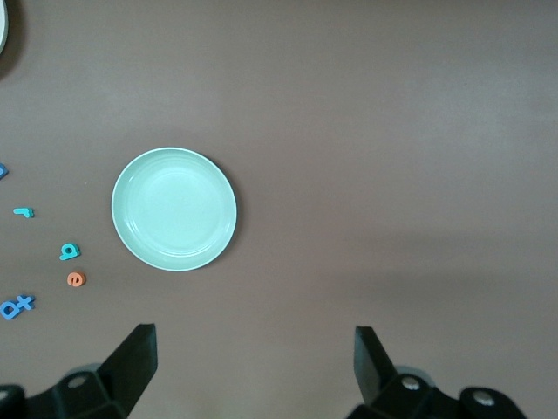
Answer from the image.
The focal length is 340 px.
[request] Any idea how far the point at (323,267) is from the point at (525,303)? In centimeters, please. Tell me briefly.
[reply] Between the point at (323,267) and the point at (525,303), the distance is 35.6 centimetres.
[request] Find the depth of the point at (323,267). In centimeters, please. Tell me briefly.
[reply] The point at (323,267) is at a depth of 57.0 centimetres.
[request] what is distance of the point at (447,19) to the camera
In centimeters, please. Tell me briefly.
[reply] In camera coordinates, the point at (447,19) has a depth of 50.6 centimetres.
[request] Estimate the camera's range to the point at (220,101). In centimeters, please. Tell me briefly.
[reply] The depth of the point at (220,101) is 52.8 centimetres.
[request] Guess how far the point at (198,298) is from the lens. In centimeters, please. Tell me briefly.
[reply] The distance between the lens and the point at (198,298) is 58.3 centimetres.
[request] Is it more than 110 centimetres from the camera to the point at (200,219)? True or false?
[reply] false
